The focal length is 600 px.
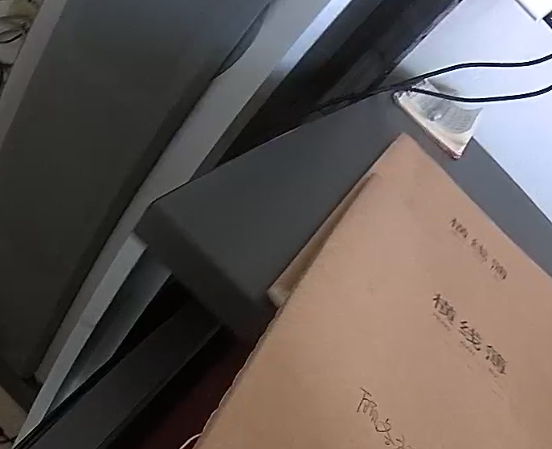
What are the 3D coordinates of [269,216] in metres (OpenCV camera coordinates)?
(-0.003, -0.004, 0.260)

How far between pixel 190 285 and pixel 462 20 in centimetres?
44.6

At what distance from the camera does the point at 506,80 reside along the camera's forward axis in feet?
1.83

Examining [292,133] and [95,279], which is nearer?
[292,133]

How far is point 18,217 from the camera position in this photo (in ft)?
2.00

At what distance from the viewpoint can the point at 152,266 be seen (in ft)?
0.80

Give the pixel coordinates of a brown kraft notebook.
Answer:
(415,422)

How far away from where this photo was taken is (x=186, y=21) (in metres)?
0.46

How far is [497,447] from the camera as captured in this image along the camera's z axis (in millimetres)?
225

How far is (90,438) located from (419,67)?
47.6 centimetres

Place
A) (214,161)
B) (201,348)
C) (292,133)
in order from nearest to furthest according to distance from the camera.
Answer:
(201,348) → (292,133) → (214,161)

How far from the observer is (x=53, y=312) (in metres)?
0.62

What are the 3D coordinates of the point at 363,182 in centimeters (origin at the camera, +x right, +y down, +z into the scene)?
(4.8, -2.4, 32.8)

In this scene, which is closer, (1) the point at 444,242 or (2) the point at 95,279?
(1) the point at 444,242

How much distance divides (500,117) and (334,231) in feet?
1.31

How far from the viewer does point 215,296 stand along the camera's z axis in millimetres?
221

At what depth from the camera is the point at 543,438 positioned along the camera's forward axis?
0.26 meters

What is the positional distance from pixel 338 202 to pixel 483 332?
101 millimetres
